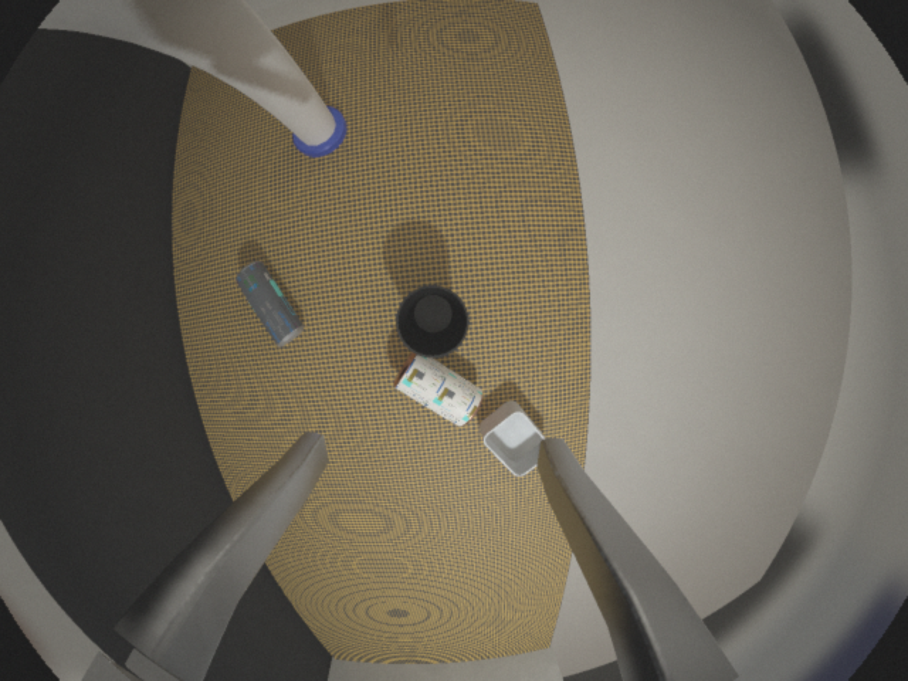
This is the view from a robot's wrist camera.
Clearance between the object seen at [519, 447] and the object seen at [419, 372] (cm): 3.8
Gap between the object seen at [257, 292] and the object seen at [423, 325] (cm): 16.3
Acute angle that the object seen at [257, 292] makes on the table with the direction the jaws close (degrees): 55
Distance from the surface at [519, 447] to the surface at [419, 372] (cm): 23.8
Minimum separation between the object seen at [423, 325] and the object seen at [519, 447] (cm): 14.9
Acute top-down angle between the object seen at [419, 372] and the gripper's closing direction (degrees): 34
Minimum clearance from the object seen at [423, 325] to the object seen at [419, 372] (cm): 1.7
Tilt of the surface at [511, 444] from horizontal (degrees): 0
